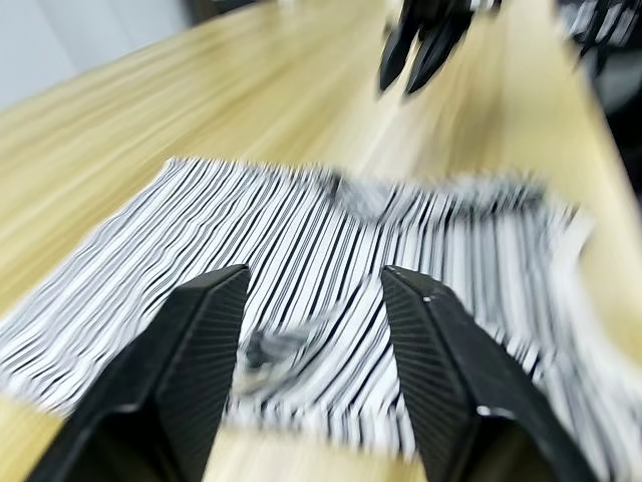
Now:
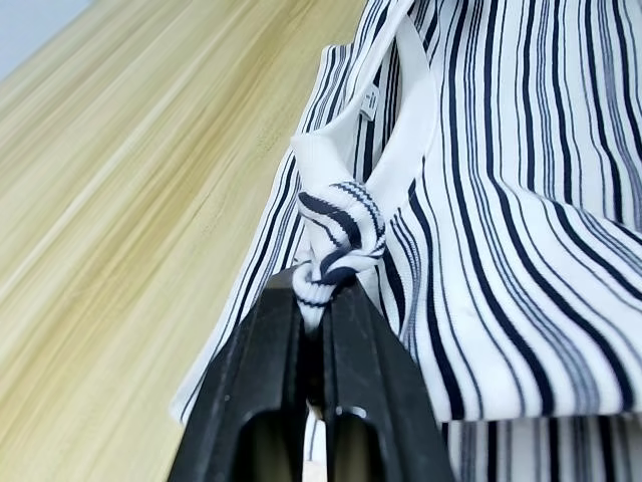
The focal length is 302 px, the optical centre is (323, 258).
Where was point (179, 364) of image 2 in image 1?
[12, 374]
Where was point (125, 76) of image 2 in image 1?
[64, 148]
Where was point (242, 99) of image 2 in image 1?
[141, 181]
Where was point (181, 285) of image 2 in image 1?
[36, 317]
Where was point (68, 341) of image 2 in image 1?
out of view
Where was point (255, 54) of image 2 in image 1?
[165, 149]
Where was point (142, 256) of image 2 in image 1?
[17, 293]
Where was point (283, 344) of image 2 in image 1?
on the gripper
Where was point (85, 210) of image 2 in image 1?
out of view
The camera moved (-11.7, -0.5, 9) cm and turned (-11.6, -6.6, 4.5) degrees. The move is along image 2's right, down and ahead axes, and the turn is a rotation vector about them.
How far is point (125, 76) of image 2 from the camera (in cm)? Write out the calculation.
Same point in image 1: (64, 148)
Lens distortion: small
Without the rotation = (64, 148) rotated by (11.6, 6.6, -4.5) degrees = (90, 107)
Disparity in x = 90 - 125 = -35 px
Pixels from centre = 90 - 323 = -233 px
Depth = (focal length × move right - pixels from centre × move ahead) / disparity = (302 × (-11.7) - (-233) × 9) / (-35) = (-3533.4 - (-2097)) / (-35) = -1436.4 / (-35) = 41.0 cm
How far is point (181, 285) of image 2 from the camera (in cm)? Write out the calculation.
Same point in image 1: (36, 317)
Lens distortion: small
Without the rotation = (36, 317) rotated by (11.6, 6.6, -4.5) degrees = (104, 271)
Disparity in x = 104 - 181 = -77 px
Pixels from centre = 104 - 323 = -219 px
Depth = (focal length × move right - pixels from centre × move ahead) / disparity = (302 × (-11.7) - (-219) × 9) / (-77) = (-3533.4 - (-1971)) / (-77) = -1562.4 / (-77) = 20.3 cm
